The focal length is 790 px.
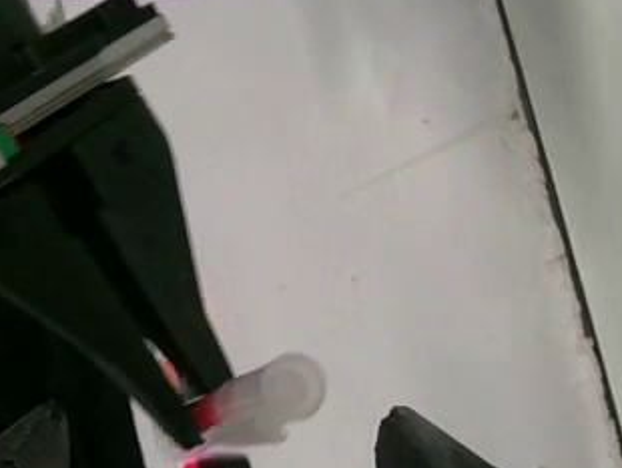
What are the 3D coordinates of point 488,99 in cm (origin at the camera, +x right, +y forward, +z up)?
(7.9, 37.3, 6.0)

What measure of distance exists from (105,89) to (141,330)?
0.056 meters

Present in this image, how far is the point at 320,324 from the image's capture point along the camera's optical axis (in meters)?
0.515

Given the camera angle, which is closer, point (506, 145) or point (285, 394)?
point (285, 394)

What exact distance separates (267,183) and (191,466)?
30.8cm

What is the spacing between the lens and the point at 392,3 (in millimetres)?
414

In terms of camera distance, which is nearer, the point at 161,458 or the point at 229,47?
the point at 229,47

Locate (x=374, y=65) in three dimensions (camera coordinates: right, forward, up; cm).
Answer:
(3.2, 43.3, 8.8)

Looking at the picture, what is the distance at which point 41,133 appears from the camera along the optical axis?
6.55 inches

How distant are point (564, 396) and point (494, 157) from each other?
11.3cm

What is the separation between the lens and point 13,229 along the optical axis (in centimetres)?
16.5

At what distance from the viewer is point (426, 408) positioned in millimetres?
441

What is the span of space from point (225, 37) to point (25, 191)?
1.328ft

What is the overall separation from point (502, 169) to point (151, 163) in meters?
0.227

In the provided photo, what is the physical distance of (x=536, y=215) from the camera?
36.0 centimetres

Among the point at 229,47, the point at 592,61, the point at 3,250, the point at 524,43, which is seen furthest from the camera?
the point at 229,47

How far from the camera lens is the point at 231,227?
0.590 meters

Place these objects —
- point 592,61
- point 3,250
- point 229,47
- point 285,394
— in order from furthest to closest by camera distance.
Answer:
1. point 229,47
2. point 592,61
3. point 3,250
4. point 285,394

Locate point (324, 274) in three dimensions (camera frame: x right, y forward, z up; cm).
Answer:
(0.7, 50.2, -2.6)

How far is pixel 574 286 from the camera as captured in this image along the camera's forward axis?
35.1cm

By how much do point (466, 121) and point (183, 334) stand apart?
0.778ft

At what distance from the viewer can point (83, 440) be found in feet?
3.345

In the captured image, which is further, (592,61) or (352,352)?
(352,352)
